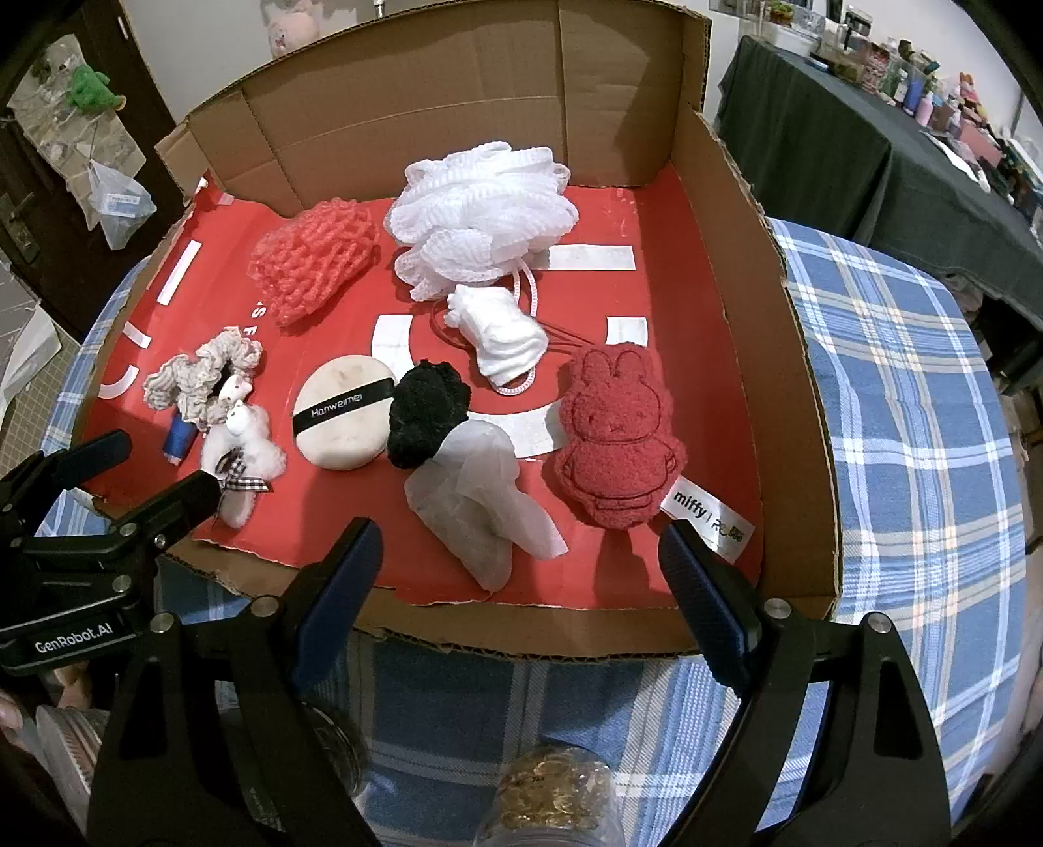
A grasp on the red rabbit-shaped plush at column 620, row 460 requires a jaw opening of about 4 centimetres.
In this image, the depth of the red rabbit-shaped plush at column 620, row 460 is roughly 13 centimetres.
